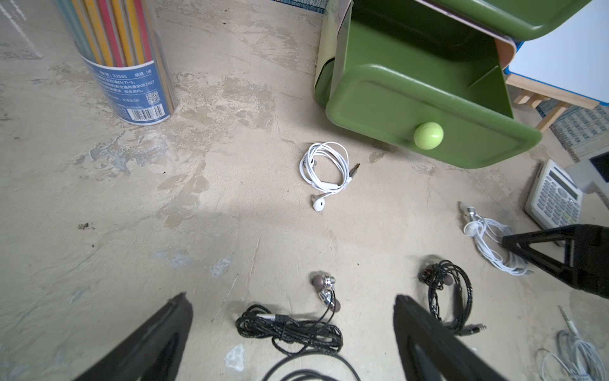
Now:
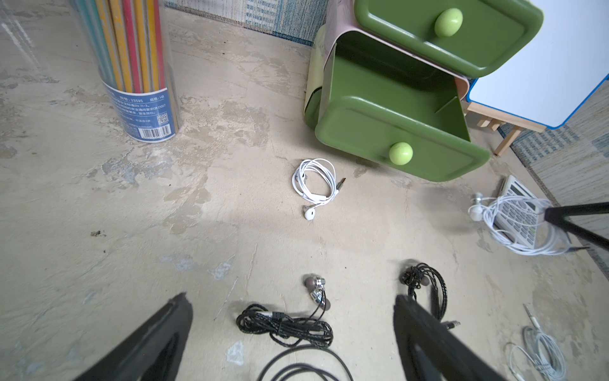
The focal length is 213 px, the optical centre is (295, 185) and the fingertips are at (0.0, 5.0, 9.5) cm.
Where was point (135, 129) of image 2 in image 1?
[123, 110]
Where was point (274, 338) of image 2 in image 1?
[276, 345]
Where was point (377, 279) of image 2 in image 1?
[394, 277]
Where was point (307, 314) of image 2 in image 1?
[315, 316]
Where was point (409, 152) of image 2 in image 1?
[439, 134]
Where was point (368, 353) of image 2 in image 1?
[381, 359]
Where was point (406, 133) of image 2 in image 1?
[436, 111]
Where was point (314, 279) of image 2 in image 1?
[322, 277]
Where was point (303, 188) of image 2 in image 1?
[311, 175]
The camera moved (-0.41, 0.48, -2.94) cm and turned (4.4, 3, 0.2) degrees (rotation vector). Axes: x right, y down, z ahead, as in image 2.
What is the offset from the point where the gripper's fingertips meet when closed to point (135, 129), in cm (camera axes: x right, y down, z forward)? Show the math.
Same point in image 1: (123, 110)
Lens distortion: small
Corrected for the turn = (123, 110) rotated by (-4.4, -3, -0.2) degrees = (108, 126)
Disparity in x = 108 - 135 = -27 px
Pixels from centre = 108 - 295 = -187 px
Depth = (focal length × move right - pixels from centre × move ahead) / disparity = (213 × (-0.41) - (-187) × (-2.94)) / (-27) = (-87.33 - 549.78) / (-27) = -637.11 / (-27) = 23.6 cm
Right of the camera ≈ -17.7 cm
Down from the camera ≈ -5.8 cm
From the fingertips = (right, down, depth) - fingertips = (-17.7, -5.8, 23.6) - (0.0, 5.0, 9.5) = (-17.7, -10.8, 14.1) cm
Would closing now pinch that exact spot? no
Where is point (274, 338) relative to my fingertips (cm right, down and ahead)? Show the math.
Same point in image 1: (276, 345)
Lens distortion: small
Corrected for the turn = (276, 345) rotated by (-4.4, -3, -0.2) degrees = (264, 373)
Disparity in y = 373 - 338 = 35 px
Pixels from centre = 373 - 185 = 188 px
Depth = (focal length × move down - pixels from centre × move ahead) / disparity = (213 × 0.48 - 188 × (-2.94)) / 35 = (102.24 - (-552.72)) / 35 = 654.96 / 35 = 18.7 cm
Right of the camera ≈ -1.8 cm
Down from the camera ≈ 12.6 cm
From the fingertips = (right, down, depth) - fingertips = (-1.8, 12.6, 18.7) - (0.0, 5.0, 9.5) = (-1.8, 7.6, 9.2) cm
Would closing now pinch that exact spot? no
